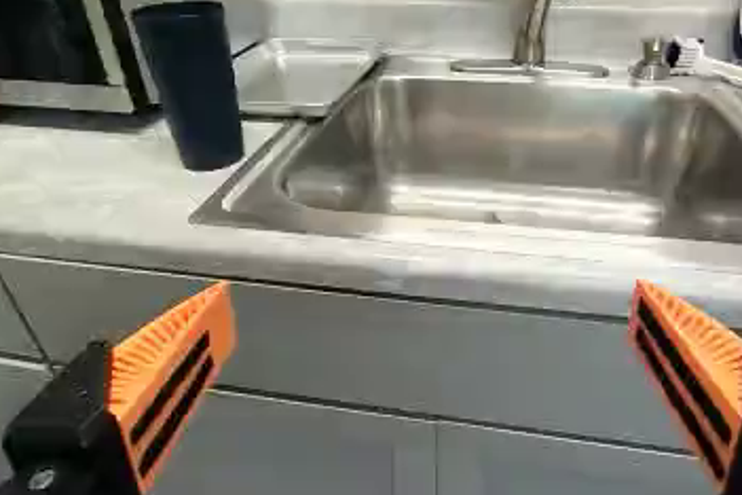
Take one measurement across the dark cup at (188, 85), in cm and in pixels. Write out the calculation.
Actual span ≈ 7.5 cm
Edges: (159, 91), (234, 78)
Span in pixels = √((234 - 159)² + (91 - 78)²) = 76 px
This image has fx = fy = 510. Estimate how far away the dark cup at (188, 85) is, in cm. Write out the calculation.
Distance from the camera = focal length × actual span / span in pixels = 510 × 7.5 / 76 = 50.3 cm
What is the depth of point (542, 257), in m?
0.428
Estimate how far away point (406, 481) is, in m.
0.596
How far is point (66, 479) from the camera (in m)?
0.103
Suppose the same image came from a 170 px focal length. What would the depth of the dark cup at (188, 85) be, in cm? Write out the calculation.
Distance from the camera = focal length × actual span / span in pixels = 170 × 7.5 / 76 = 16.8 cm
